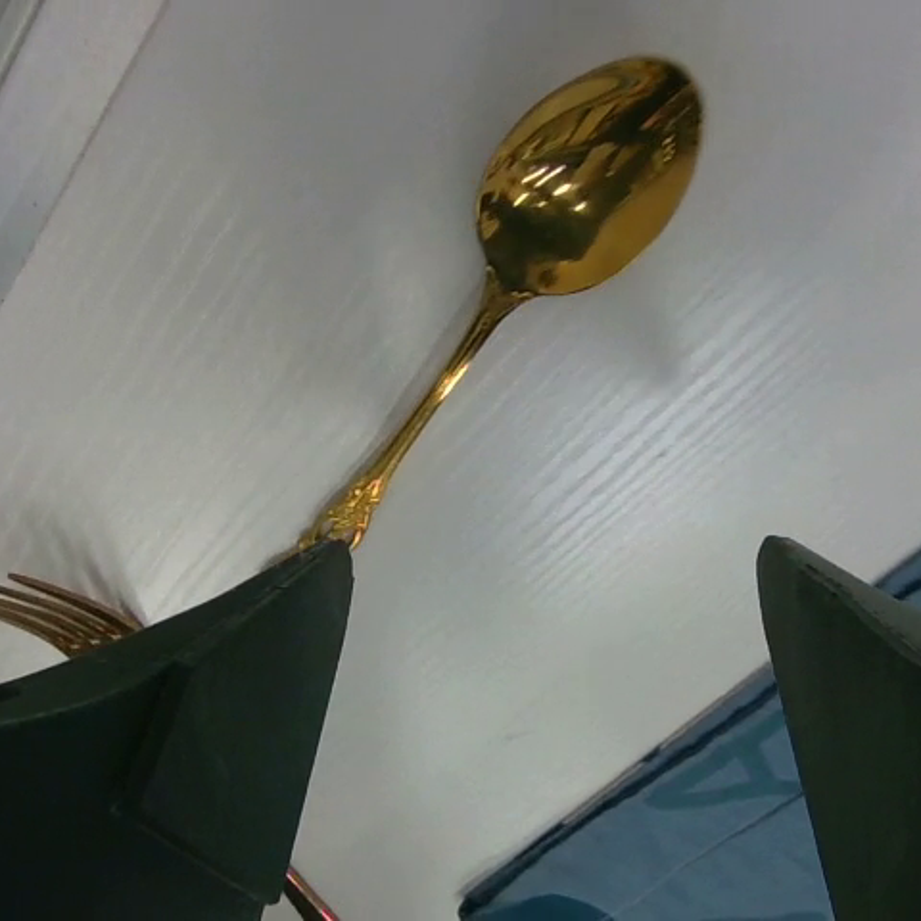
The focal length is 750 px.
What sign is the fork at (x=58, y=614)'s horizontal offset from centre if leftward counts as positive, negative or positive? Answer: positive
If the fork at (x=58, y=614) were nudged slightly to the left from the camera's view, would the fork at (x=58, y=614) and the spoon at (x=586, y=181) end up closer together or further apart? Answer: further apart
If you crop this photo from the bottom edge upward, is the spoon at (x=586, y=181) the last of the two to be cut away, compared with the fork at (x=58, y=614)? Answer: yes
